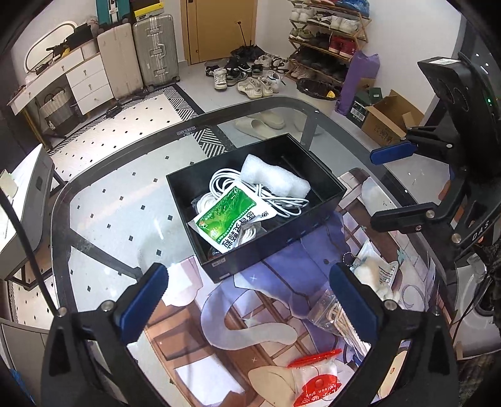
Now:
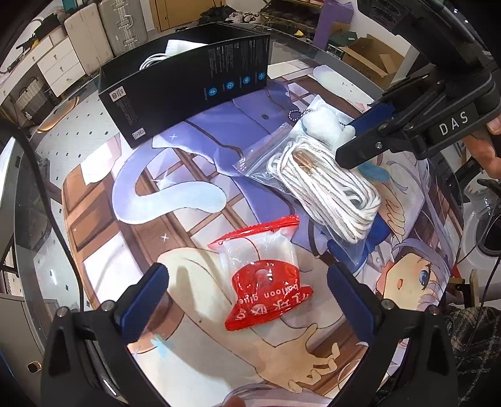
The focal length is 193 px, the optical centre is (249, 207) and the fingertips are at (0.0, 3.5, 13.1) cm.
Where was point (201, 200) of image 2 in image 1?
[280, 336]
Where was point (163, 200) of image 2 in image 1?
[251, 334]
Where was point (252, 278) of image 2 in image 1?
[313, 385]
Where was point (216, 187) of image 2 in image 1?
[291, 327]
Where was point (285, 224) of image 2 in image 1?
[333, 354]
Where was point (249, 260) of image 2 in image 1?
[312, 376]
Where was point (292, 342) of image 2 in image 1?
out of view
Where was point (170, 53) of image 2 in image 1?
[247, 178]
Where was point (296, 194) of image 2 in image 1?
[342, 333]
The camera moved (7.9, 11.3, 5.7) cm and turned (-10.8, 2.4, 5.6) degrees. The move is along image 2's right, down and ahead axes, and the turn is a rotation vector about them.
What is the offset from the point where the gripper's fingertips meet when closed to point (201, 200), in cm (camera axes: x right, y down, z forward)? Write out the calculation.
Match in image 1: (280, 336)
Lens distortion: too large to triangulate
Depth by eye ≈ 15.2 cm
Right of the camera = (x − centre x) × depth / focal length = (201 − 249) × 15.2 / 193 = -3.8 cm
Down from the camera = (y − centre y) × depth / focal length = (200 − 207) × 15.2 / 193 = -0.6 cm
From the fingertips = (right, down, depth) − fingertips = (-3.8, -0.6, 15.2) − (0.0, 3.5, 13.1) = (-3.8, -4.1, 2.1) cm
Between the fingers? no
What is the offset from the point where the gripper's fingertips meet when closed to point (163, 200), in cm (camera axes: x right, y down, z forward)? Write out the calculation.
Match in image 1: (251, 334)
Lens distortion: too large to triangulate
Depth by eye ≈ 15.0 cm
Right of the camera ≈ -7.2 cm
Down from the camera ≈ -0.6 cm
From the fingertips = (right, down, depth) − fingertips = (-7.2, -0.6, 15.0) − (0.0, 3.5, 13.1) = (-7.2, -4.1, 1.9) cm
Between the fingers? no
